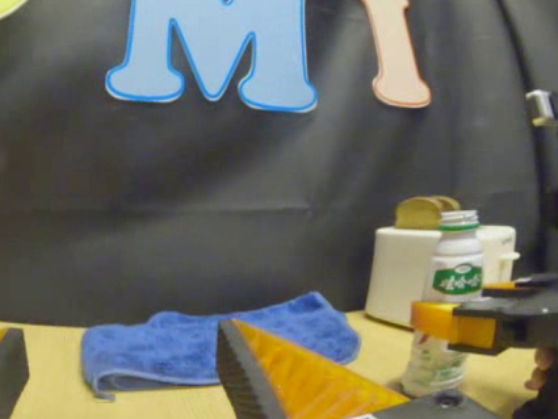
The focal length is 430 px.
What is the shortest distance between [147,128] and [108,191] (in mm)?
115

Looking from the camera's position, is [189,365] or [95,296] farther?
[95,296]

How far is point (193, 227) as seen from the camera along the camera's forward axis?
604 millimetres

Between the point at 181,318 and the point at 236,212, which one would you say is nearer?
the point at 181,318

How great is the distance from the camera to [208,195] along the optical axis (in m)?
0.609

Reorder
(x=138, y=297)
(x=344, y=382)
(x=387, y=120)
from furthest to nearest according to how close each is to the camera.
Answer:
(x=387, y=120) > (x=138, y=297) > (x=344, y=382)

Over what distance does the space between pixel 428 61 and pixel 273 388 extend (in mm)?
865

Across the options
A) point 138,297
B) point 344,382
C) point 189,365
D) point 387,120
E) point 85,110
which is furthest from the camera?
point 387,120

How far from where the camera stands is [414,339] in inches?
15.49

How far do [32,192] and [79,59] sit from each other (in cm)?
22.4

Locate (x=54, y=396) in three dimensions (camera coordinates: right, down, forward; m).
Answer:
(-0.193, 0.217, 0.334)

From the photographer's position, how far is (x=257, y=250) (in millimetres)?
654

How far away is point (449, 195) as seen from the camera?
836 mm

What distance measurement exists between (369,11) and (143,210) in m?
0.600

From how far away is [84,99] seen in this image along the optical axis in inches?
20.21

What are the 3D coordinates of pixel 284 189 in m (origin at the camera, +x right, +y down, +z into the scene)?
(0.008, -0.034, 0.664)

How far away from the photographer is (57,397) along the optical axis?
33.3 centimetres

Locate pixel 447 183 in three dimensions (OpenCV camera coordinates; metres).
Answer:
(0.360, -0.046, 0.834)

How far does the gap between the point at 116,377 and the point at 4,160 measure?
354 millimetres

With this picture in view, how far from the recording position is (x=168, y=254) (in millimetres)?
592

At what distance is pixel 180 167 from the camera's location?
586 millimetres

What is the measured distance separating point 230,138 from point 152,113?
0.402ft

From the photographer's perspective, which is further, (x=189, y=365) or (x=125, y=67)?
(x=125, y=67)
